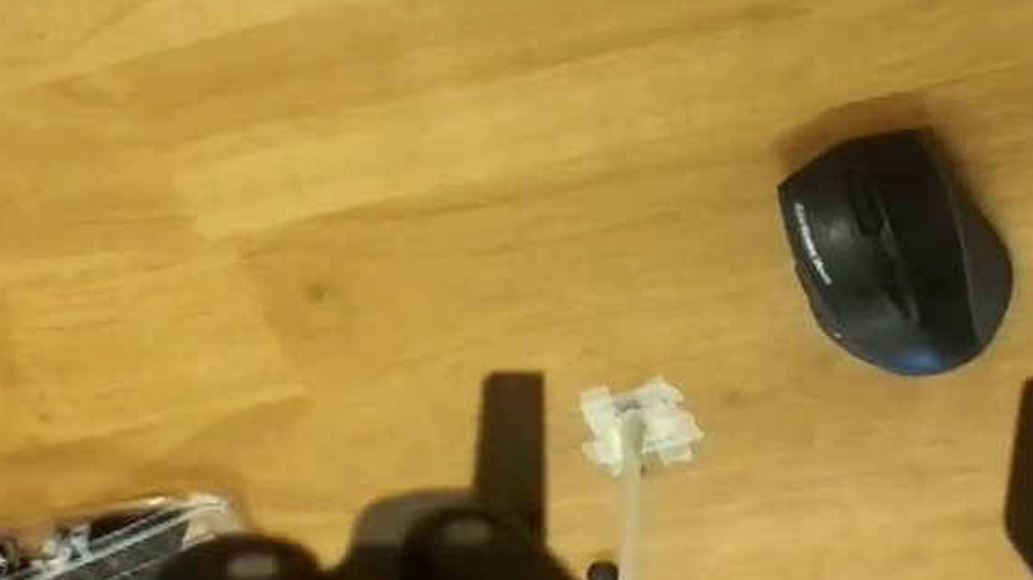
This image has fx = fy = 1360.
the mouse depth from viewpoint - 47 centimetres.
required jaw opening for the mouse - 7 centimetres.
